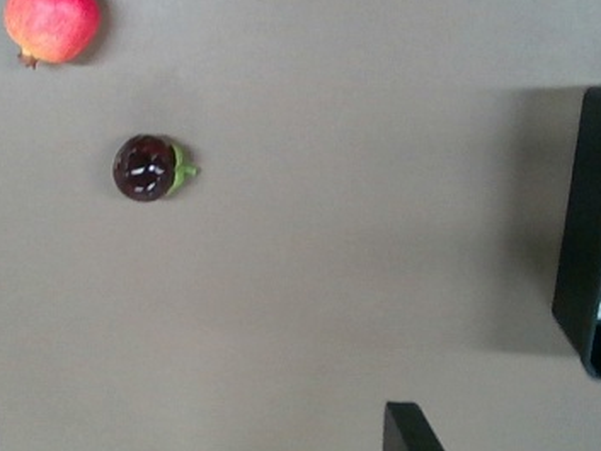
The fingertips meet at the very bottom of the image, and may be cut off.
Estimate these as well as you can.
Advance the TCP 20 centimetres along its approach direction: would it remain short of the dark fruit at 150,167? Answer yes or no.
yes
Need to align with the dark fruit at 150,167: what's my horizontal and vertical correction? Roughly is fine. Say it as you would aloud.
left: six centimetres, then up: four centimetres
